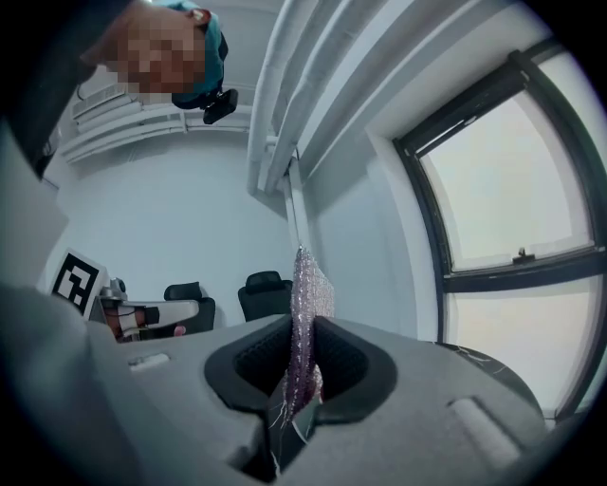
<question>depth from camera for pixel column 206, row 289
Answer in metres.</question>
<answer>Its depth is about 1.140m.</answer>
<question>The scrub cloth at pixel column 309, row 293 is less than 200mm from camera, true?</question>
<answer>Yes</answer>
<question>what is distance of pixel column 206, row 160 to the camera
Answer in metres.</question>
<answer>Pixel column 206, row 160 sits about 1.367m away.</answer>
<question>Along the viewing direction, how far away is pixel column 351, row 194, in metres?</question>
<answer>The depth is 0.844m.</answer>
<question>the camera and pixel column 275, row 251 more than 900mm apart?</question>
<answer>Yes</answer>
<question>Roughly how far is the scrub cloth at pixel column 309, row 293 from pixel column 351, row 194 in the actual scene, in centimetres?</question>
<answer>My estimate is 86.4cm.</answer>
